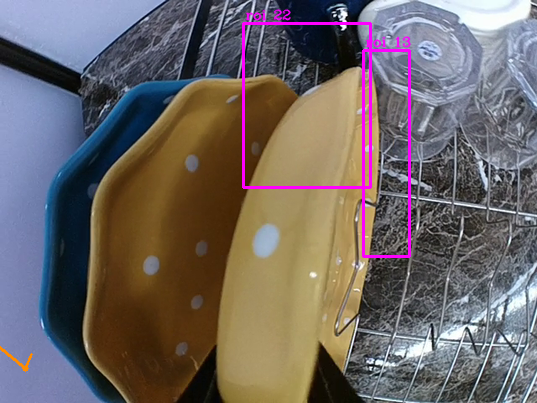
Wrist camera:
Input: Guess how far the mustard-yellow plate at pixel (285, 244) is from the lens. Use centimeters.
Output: 7.2
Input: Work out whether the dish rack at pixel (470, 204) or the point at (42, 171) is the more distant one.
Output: point at (42, 171)
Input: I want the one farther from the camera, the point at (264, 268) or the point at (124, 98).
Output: point at (124, 98)
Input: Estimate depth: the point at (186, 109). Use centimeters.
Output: 10.1
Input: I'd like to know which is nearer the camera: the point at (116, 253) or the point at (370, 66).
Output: point at (116, 253)
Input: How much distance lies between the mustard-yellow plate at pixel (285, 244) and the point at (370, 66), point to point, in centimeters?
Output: 11.4
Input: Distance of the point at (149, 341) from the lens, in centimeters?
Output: 10.5
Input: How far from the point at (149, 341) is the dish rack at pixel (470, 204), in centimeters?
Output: 25.1
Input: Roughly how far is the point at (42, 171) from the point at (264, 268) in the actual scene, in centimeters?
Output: 41.4
